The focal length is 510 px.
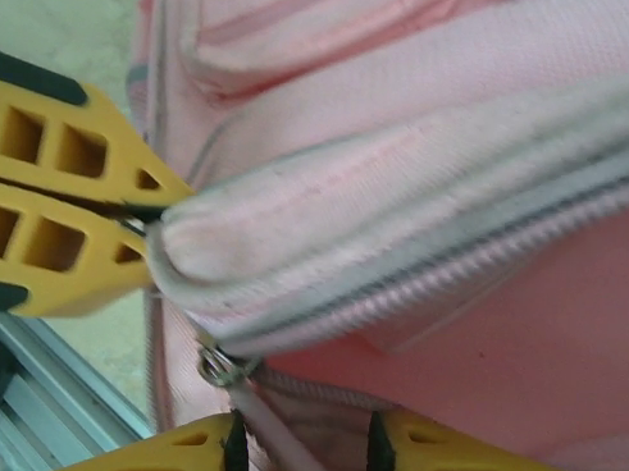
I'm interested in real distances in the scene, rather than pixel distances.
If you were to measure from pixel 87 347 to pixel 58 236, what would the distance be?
263 millimetres

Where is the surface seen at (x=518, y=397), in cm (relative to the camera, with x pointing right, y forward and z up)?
(5.9, 14.5, -4.7)

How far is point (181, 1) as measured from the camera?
8.94 inches

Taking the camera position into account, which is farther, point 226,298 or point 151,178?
point 151,178

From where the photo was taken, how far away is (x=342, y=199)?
0.090 metres

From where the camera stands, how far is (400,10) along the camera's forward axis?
0.594 feet

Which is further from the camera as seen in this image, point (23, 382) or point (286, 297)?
point (23, 382)

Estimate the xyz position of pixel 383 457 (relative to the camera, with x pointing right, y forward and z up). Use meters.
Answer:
(0.011, 0.078, -0.035)

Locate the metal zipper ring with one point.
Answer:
(214, 366)

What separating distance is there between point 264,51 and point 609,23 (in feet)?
0.379

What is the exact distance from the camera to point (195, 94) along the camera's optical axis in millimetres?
215

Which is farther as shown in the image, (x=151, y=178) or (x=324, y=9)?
(x=324, y=9)

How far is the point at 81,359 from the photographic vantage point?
0.341 metres

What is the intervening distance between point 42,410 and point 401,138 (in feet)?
1.179

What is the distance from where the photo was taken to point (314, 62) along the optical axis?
0.190 m

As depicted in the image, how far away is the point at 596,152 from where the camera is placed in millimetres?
76

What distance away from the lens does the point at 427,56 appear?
166 mm
